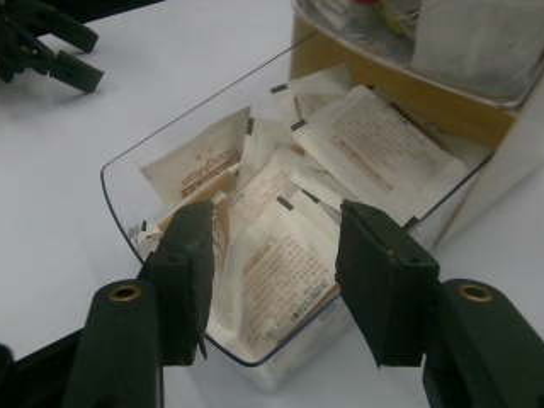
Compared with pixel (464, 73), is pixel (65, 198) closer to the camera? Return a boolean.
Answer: false
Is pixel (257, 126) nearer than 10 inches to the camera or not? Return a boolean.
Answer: true
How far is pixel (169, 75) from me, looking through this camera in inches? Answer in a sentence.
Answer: The camera is 13.5 inches from pixel (169, 75).
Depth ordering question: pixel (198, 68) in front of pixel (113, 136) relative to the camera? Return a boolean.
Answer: false
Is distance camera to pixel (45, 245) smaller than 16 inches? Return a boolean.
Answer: true
